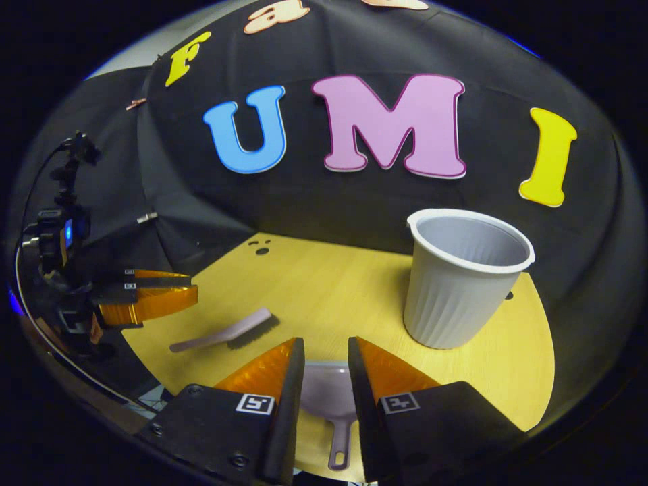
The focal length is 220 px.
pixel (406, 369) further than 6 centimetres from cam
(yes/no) Yes.
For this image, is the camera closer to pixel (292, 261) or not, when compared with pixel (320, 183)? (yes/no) No.
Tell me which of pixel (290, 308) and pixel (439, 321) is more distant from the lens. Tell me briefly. Pixel (290, 308), it's more distant.
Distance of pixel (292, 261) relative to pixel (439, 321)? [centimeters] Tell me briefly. I get 52.2 centimetres.
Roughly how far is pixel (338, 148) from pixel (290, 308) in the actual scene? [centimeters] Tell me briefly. About 48.9 centimetres apart.
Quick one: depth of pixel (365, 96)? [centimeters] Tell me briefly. Roughly 39.9 centimetres.
